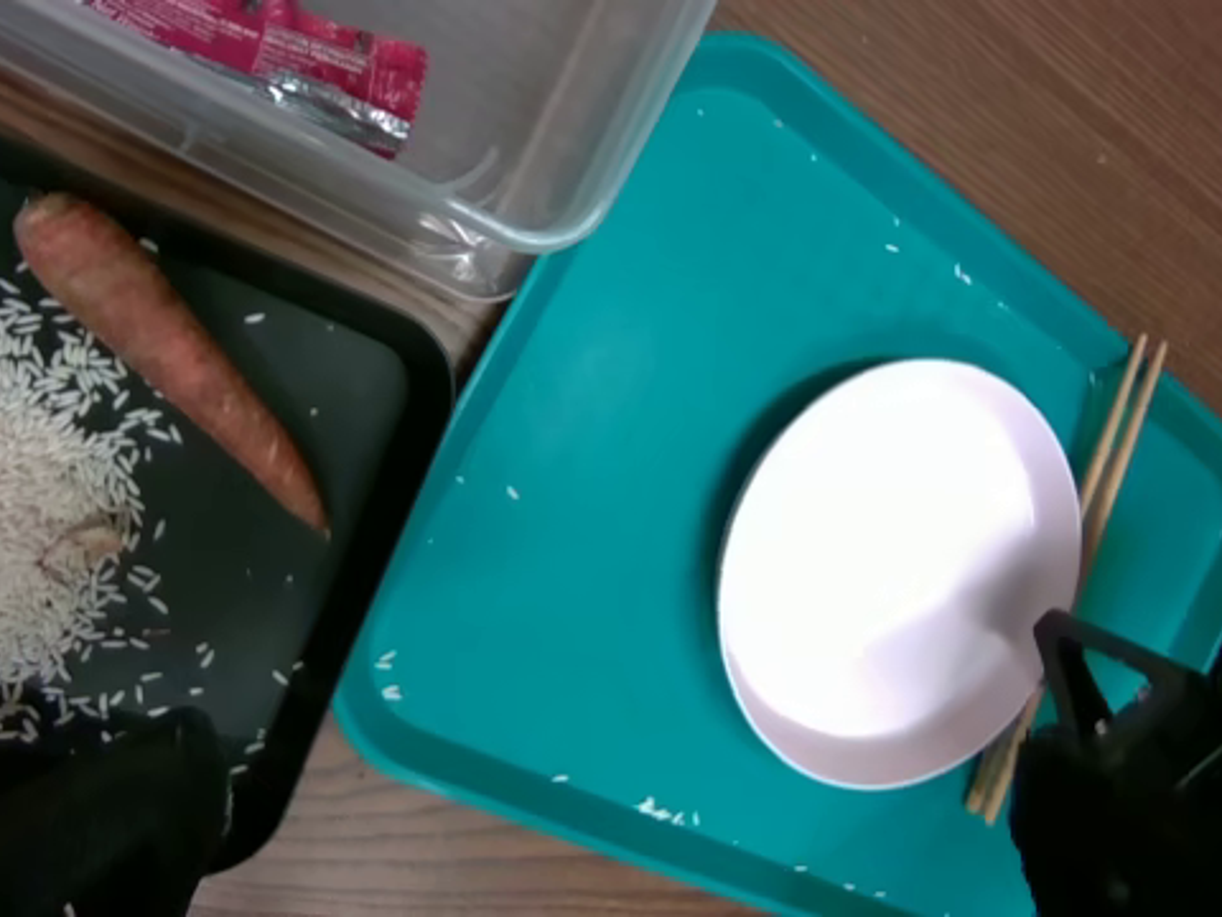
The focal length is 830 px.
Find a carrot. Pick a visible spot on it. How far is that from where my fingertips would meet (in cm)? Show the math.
Where the fingertips would meet: at (614, 754), depth ≈ 9.5 cm
Carrot: at (90, 263), depth ≈ 23.2 cm
Forward = object depth - fingertip depth = 23.2 - 9.5 = 13.7 cm
Right of the fingertips ≈ -15.0 cm
Down from the fingertips ≈ -9.0 cm
Total distance = √(forward² + right² + down²) = √(13.7² + (-15.0)² + (-9.0)²) = 22.2 cm
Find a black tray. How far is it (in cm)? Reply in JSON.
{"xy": [344, 357], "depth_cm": 28.1}
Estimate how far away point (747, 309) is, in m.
0.330
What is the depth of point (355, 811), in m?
0.307
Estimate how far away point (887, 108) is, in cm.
34.1
